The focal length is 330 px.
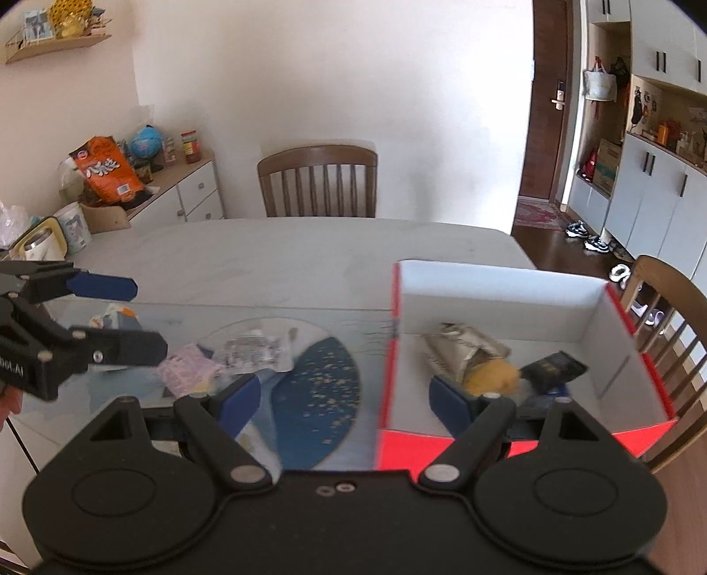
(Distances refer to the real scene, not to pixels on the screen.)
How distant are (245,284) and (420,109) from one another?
0.98m

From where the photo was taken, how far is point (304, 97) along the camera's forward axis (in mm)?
1066

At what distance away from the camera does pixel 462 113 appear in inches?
40.87

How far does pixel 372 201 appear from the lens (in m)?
1.24

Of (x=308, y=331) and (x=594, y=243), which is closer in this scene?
(x=308, y=331)

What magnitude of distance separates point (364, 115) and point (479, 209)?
61.3 centimetres

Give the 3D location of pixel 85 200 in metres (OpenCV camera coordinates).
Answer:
(-0.865, -0.340, 0.799)

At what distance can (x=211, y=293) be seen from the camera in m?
0.51

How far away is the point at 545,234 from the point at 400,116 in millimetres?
1807

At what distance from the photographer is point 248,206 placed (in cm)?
137.8

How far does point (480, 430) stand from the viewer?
0.239ft

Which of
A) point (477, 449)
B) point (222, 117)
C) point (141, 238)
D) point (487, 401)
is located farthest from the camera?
point (222, 117)

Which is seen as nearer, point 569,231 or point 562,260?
point 562,260

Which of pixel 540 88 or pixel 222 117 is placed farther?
pixel 540 88

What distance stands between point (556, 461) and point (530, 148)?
3237 mm

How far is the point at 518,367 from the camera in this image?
1.183 feet

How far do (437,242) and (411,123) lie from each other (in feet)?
2.46

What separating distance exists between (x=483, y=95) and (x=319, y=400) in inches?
47.70

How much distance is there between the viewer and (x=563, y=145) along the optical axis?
229.9 cm

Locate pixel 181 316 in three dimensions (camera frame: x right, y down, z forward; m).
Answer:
(-0.256, 0.021, 0.470)

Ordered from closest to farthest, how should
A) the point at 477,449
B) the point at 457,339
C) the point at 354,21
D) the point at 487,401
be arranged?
the point at 477,449, the point at 487,401, the point at 457,339, the point at 354,21

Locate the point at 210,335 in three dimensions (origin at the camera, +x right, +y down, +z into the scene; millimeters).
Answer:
(-189, 46, 434)

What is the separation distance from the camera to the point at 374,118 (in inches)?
43.28
